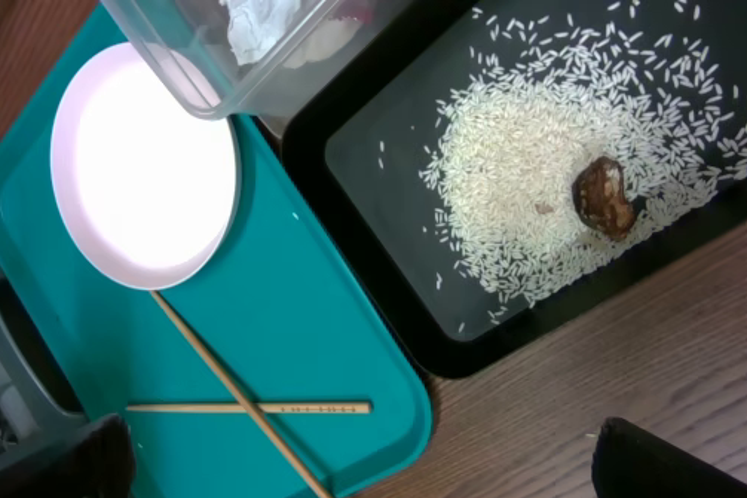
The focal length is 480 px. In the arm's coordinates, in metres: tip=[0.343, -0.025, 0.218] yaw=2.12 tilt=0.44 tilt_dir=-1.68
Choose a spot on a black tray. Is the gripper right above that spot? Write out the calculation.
Black tray: at (452, 357)
Spot straight below the gripper: (488, 266)
Error right in the picture ≈ -0.019 m
Error up in the picture ≈ -0.058 m
Picture right, in the arm's axes = (cos(yaw), sin(yaw)) = (cos(2.12), sin(2.12)) = (-0.522, 0.853)
Picture up, in the arm's axes = (-sin(yaw), cos(yaw)) = (-0.853, -0.522)
Move = error right · picture right + error up · picture up = -0.019 · (-0.522, 0.853) + (-0.058) · (-0.853, -0.522) = (0.059, 0.014) m
New position = tip + move = (0.343, -0.025) + (0.059, 0.014) = (0.402, -0.011) m
Distance to move = √(0.059² + 0.014²) = 0.061 m
Lined up (within 0.02 m)? 0.061 ≥ 0.02, so no
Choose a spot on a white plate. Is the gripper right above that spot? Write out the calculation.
White plate: at (146, 173)
Spot straight below the gripper: (488, 266)
Error right in the picture ≈ -0.270 m
Error up in the picture ≈ 0.060 m
Picture right, in the arm's axes = (cos(yaw), sin(yaw)) = (cos(2.12), sin(2.12)) = (-0.522, 0.853)
Picture up, in the arm's axes = (-sin(yaw), cos(yaw)) = (-0.853, -0.522)
Move = error right · picture right + error up · picture up = -0.270 · (-0.522, 0.853) + 0.060 · (-0.853, -0.522) = (0.090, -0.262) m
New position = tip + move = (0.343, -0.025) + (0.090, -0.262) = (0.433, -0.287) m
Distance to move = √(0.090² + (-0.262)²) = 0.277 m
Lined up (within 0.02 m)? 0.277 ≥ 0.02, so no
